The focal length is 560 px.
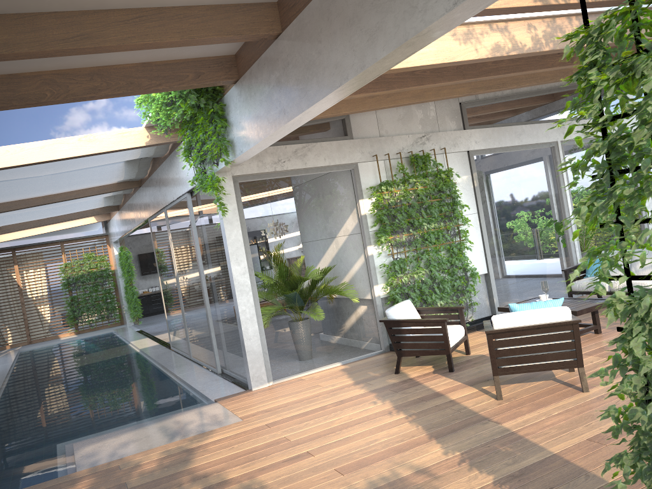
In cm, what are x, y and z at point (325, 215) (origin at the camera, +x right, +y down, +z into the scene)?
(-1, -39, 758)

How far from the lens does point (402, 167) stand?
25.7 ft

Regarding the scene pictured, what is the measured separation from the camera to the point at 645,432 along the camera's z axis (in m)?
2.29

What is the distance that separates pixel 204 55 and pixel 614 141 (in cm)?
424

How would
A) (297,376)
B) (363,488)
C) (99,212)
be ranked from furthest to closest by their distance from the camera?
(99,212) → (297,376) → (363,488)

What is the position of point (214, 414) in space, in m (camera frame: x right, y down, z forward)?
(-1.22, 1.86, 6.18)

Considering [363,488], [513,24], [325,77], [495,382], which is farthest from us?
[513,24]

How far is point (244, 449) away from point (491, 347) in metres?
2.35

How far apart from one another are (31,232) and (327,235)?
1273 cm

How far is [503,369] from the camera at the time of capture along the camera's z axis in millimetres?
5094

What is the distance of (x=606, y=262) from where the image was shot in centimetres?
236

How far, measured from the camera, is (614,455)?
8.01ft

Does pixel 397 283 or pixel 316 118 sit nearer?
pixel 316 118

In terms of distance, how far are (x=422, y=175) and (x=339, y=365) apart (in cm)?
294

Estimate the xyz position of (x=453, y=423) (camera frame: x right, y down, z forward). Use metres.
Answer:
(1.06, 1.49, 4.68)

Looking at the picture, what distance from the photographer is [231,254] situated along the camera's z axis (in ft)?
22.7

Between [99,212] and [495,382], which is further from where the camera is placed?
[99,212]

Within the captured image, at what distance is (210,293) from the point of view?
8.40 metres

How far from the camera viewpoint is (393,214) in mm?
7850

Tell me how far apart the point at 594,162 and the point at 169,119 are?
17.9 ft

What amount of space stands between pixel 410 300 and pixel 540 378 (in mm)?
2478

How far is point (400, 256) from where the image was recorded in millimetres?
8045

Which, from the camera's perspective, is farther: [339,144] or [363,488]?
[339,144]
